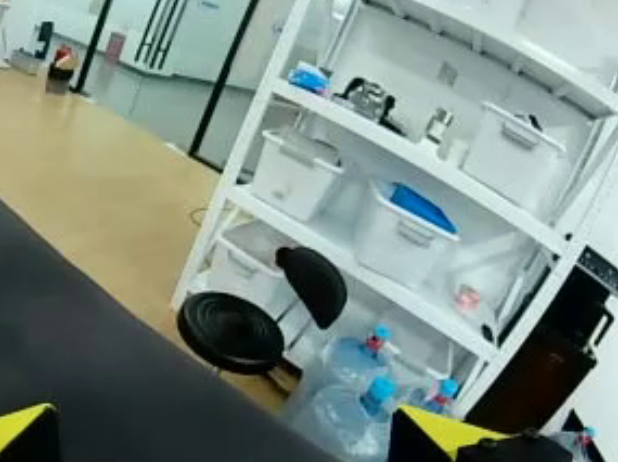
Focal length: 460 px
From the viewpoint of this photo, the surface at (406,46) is 1.8 m away.
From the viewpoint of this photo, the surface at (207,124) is 3.6 m away.
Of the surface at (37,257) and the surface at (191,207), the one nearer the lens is the surface at (37,257).
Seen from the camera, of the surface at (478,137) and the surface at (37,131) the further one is the surface at (37,131).
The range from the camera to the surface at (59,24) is 3.8 m.
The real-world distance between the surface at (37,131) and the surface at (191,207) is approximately 1.3 m.
